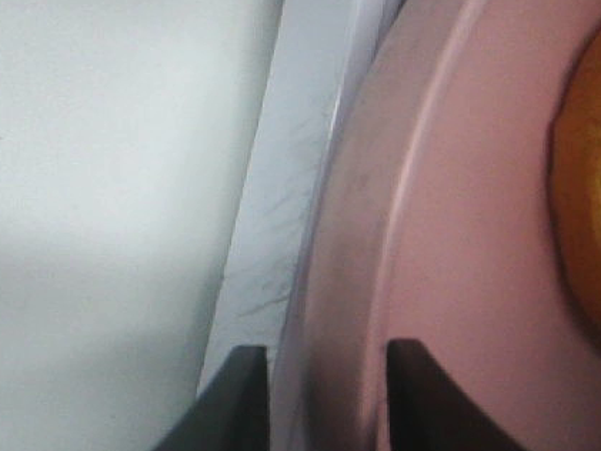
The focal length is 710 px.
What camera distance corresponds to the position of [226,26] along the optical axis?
0.600ft

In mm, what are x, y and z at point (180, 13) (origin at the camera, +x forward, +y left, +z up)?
(176, 30, 52)

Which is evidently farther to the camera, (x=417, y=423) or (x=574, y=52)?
(x=574, y=52)

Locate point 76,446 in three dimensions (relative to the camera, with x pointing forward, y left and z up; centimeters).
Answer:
(17.0, 5.2, -5.1)

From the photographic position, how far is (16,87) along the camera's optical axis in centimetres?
15.8

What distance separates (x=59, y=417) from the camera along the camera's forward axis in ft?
0.55

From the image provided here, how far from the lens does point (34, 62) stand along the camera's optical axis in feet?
0.52

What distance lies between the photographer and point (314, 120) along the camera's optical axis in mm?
155

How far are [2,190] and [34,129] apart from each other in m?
0.01

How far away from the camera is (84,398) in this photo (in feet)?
0.56

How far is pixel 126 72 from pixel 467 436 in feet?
0.39

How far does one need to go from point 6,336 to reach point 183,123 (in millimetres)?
64

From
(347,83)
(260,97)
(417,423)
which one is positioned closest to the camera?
(417,423)

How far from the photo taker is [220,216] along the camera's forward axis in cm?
18.7

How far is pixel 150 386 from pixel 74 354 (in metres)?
0.02

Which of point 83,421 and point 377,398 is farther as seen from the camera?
point 83,421

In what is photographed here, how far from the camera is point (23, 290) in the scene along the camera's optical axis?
0.16 metres

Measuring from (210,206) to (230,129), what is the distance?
0.02 m

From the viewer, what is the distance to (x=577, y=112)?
7.04 inches

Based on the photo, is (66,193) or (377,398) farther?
(66,193)

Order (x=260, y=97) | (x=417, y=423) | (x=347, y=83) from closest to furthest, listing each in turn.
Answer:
(x=417, y=423)
(x=347, y=83)
(x=260, y=97)

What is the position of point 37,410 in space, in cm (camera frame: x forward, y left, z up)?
(16.5, 5.9, -4.1)

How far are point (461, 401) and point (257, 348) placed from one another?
0.107 ft
